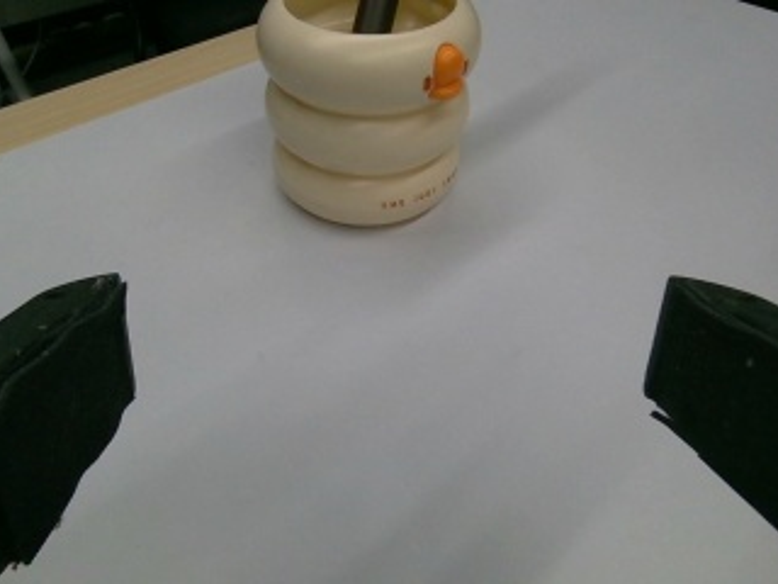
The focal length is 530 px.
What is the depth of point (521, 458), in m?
0.198
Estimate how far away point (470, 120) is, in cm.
34.8
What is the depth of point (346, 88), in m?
0.216
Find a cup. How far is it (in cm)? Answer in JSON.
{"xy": [365, 91], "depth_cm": 21.6}
